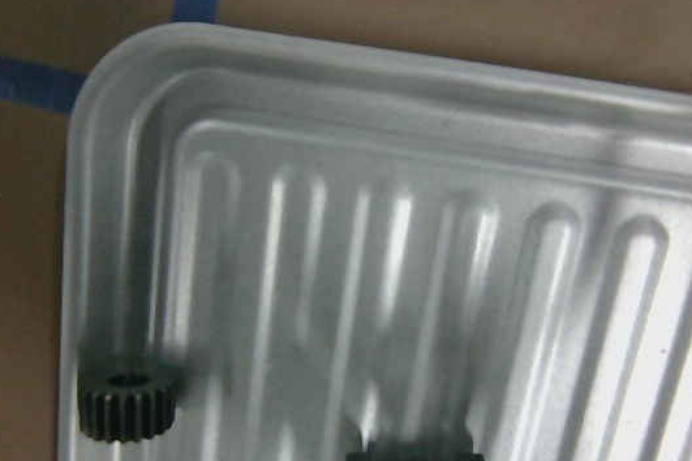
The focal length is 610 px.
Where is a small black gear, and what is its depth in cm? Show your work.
Pixel: (127, 405)
Opposite edges: (125, 371), (129, 440)
Span in pixels = sqrt((129 - 125)**2 + (440 - 371)**2) = 69 px
Real span ~ 1.7 cm
Distance from the camera = focal length * real span / span in pixels = 610 * 1.7 / 69 = 15.0 cm
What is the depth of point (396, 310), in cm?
15.1
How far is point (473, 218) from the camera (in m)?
0.145
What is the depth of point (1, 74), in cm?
14.6
